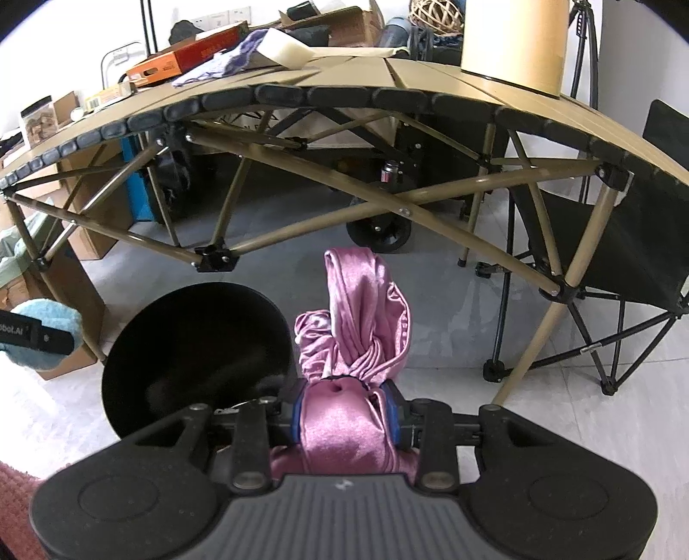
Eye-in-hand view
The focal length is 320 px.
* **true distance pixel (245, 76) to pixel (236, 116):** 57 cm
* **pixel (236, 116) depth:** 68 cm
* **pixel (150, 393) depth estimate:** 35 cm
* **camera depth of pixel (245, 76):** 23 cm
* **pixel (482, 278) distance from lens:** 78 cm
